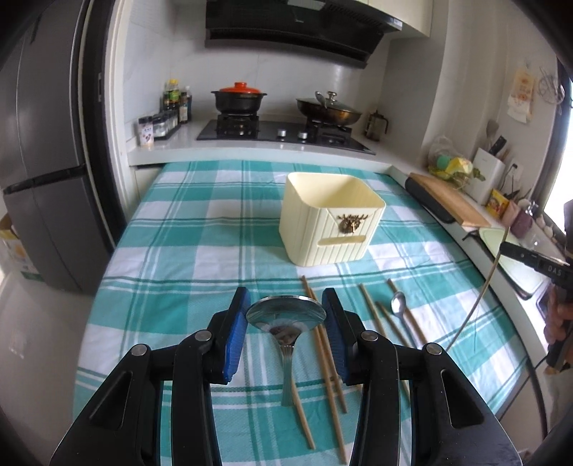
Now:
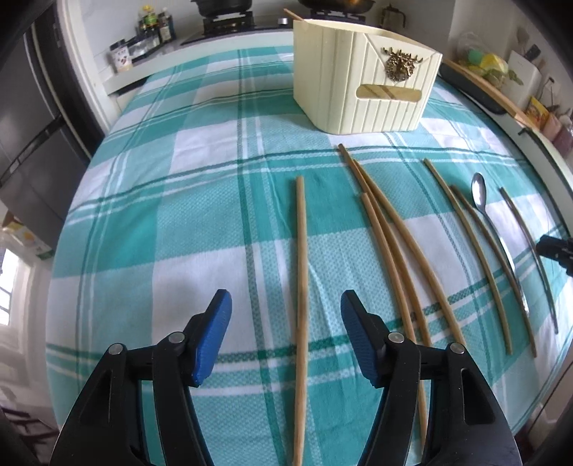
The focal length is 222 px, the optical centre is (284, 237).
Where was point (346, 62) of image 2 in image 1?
[312, 226]
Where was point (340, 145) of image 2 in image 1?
[303, 276]
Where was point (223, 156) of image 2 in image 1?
[229, 274]
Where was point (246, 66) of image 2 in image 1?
[247, 183]
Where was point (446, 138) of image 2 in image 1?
[386, 261]
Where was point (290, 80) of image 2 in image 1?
[278, 209]
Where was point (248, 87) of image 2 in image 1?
[247, 211]
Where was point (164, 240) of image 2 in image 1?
[193, 323]
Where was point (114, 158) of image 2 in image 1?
[147, 249]
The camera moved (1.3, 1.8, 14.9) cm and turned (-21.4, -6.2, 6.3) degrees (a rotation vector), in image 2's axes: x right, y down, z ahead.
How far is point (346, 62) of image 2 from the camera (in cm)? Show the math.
In image 1: (312, 226)
Lens distortion: too large to triangulate
Depth by eye ≈ 15.1 cm
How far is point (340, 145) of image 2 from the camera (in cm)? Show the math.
In image 1: (303, 276)
Lens distortion: too large to triangulate
Depth by eye ≈ 21.6 cm
